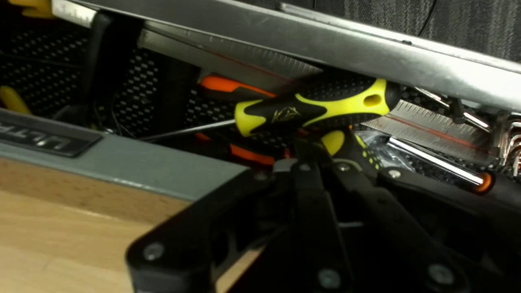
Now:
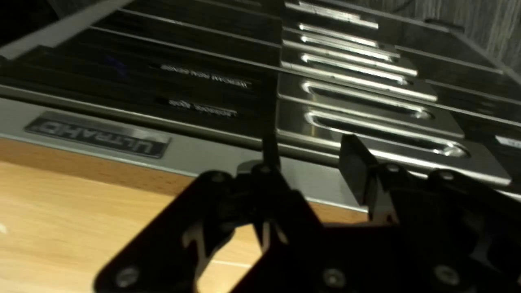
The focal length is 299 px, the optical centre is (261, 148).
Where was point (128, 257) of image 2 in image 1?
on the gripper
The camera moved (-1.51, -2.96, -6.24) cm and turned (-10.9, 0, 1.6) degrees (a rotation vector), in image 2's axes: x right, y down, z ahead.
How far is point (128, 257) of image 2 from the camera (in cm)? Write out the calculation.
Match in image 1: it moves with the camera, so can't triangulate
Estimated depth ≈ 8.3 cm
